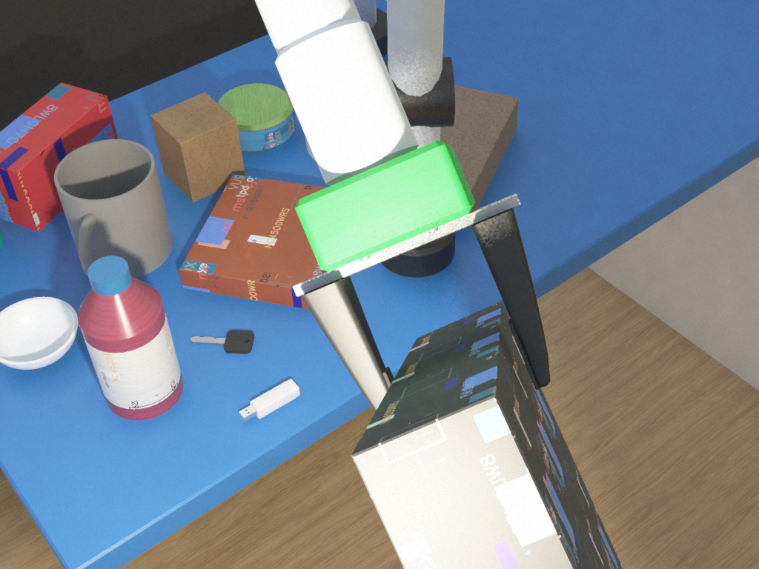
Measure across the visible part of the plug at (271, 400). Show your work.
Real span ≈ 5.3 cm
Opposite edges: (241, 418), (297, 386)
Span in pixels = sqrt((297 - 241)^2 + (418 - 386)^2) = 64 px
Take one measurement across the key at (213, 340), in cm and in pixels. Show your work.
Real span ≈ 5.5 cm
Opposite edges: (190, 339), (253, 342)
Span in pixels = sqrt((253 - 190)^2 + (342 - 339)^2) = 63 px
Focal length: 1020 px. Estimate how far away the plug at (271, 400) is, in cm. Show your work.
Distance from the camera = focal length * real span / span in pixels = 1020 * 5.3 / 64 = 84.5 cm
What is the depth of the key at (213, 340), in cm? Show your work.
Distance from the camera = focal length * real span / span in pixels = 1020 * 5.5 / 63 = 89.0 cm
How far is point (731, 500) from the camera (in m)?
1.66
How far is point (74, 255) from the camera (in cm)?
97.8
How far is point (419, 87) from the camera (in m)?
0.80
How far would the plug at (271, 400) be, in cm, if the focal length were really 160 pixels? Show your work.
Distance from the camera = focal length * real span / span in pixels = 160 * 5.3 / 64 = 13.2 cm
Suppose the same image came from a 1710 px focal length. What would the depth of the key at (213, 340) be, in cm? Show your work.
Distance from the camera = focal length * real span / span in pixels = 1710 * 5.5 / 63 = 149.3 cm
